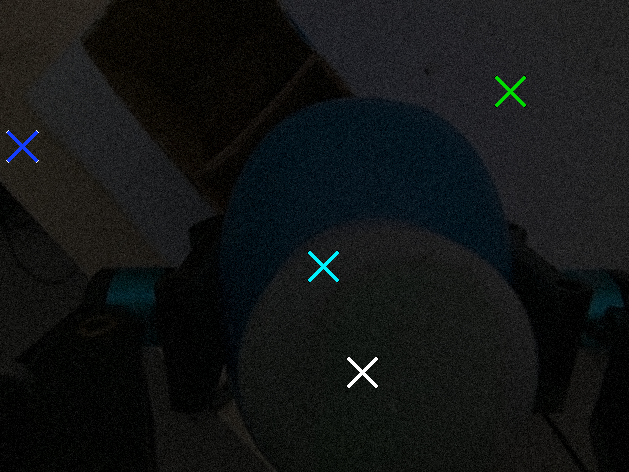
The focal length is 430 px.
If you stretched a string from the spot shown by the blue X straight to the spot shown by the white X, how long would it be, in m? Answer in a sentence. The Euclidean distance from the spot shown by the blue X to the spot shown by the white X measures 0.490 meters.
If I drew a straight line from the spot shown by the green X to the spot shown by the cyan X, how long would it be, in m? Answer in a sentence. The straight-line distance between the spot shown by the green X and the spot shown by the cyan X is 0.380 meters.
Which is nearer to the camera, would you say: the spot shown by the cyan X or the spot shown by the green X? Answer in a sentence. For the spot shown by the cyan X versus the spot shown by the green X, closer to the camera is the spot shown by the cyan X.
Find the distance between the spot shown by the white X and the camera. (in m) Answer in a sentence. The camera is separated from the spot shown by the white X by 0.056 meters.
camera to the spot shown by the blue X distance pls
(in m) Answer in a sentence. The z-distance from the camera to the spot shown by the blue X is 0.428 meters.
